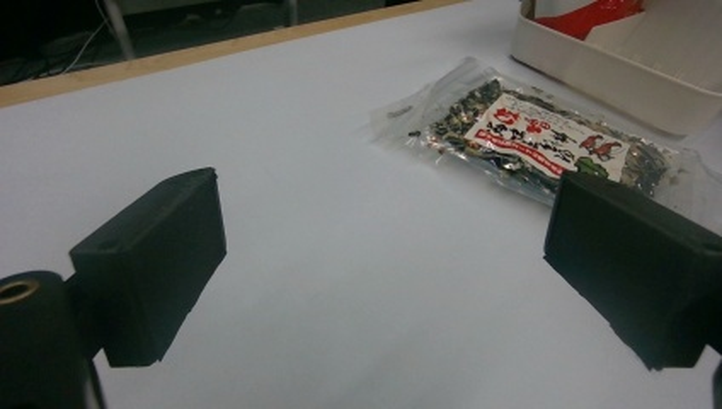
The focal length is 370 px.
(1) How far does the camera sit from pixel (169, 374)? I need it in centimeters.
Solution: About 17 centimeters.
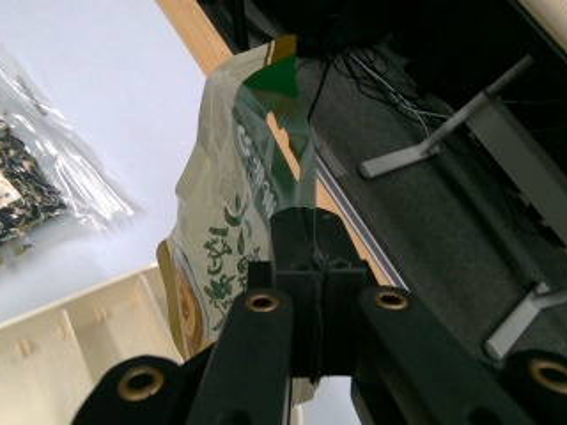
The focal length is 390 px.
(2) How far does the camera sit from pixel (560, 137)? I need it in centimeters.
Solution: About 162 centimeters.
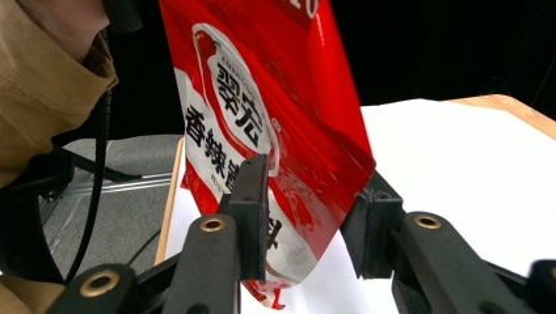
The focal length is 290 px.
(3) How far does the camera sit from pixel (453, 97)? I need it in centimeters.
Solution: About 135 centimeters.
